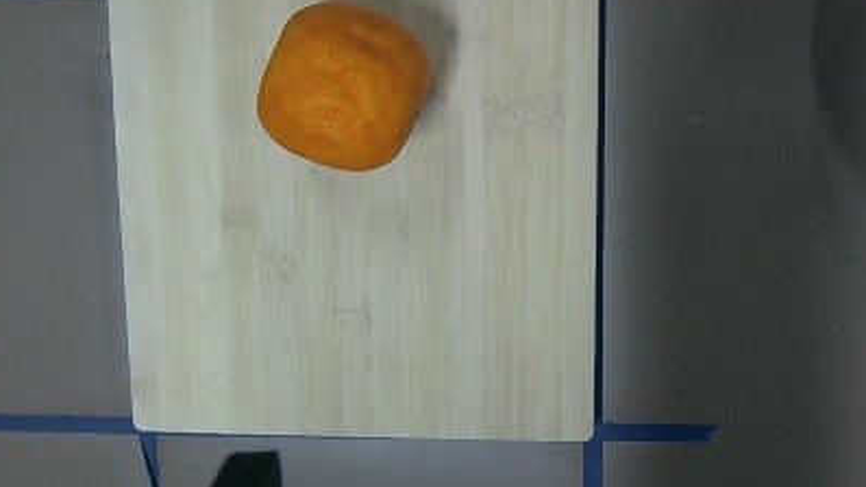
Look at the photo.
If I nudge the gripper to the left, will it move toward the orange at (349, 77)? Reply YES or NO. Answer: YES
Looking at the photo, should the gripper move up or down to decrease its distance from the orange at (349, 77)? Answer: up
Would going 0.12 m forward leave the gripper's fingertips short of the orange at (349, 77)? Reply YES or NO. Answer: YES
